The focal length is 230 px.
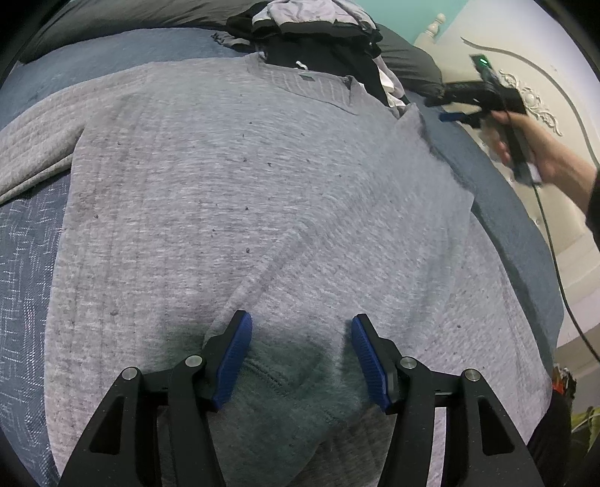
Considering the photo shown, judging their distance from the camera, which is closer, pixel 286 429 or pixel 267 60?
pixel 286 429

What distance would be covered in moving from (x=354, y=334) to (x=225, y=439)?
0.081 m

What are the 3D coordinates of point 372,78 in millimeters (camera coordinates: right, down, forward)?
(147, -363, 354)

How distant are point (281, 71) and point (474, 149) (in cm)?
77.5

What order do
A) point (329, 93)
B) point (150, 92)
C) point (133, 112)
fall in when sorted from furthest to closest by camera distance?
point (329, 93) > point (150, 92) > point (133, 112)

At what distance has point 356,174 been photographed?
192 mm

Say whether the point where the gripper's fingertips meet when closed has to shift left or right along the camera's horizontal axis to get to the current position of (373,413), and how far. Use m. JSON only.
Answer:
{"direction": "right", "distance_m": 0.040}

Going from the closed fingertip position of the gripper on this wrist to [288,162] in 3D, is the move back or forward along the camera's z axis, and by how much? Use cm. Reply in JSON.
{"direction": "forward", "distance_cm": 3.1}

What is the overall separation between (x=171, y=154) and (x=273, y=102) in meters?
0.131

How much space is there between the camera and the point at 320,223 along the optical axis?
14.8 cm

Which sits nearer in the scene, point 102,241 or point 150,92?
point 102,241

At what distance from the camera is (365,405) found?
10.1 cm

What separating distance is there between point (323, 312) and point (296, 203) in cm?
7.1

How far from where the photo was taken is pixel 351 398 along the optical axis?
101 mm

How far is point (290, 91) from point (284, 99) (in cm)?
5.1

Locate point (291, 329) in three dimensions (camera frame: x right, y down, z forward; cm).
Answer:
(-0.4, 3.7, 11.1)

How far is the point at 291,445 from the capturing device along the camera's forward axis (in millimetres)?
81

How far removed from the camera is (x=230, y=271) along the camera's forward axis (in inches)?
4.34

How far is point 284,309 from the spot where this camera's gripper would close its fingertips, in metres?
0.019

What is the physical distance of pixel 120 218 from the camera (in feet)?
0.319

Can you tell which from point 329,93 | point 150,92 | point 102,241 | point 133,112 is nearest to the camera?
point 102,241

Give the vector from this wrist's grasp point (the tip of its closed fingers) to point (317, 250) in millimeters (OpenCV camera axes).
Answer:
(10, -38, 7)

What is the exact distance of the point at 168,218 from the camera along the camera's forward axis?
109mm

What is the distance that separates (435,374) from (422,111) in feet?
2.769

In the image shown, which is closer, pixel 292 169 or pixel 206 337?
pixel 206 337

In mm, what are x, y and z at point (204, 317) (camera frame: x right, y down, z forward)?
(-43, 28, 96)

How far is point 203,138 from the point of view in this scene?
0.135 meters
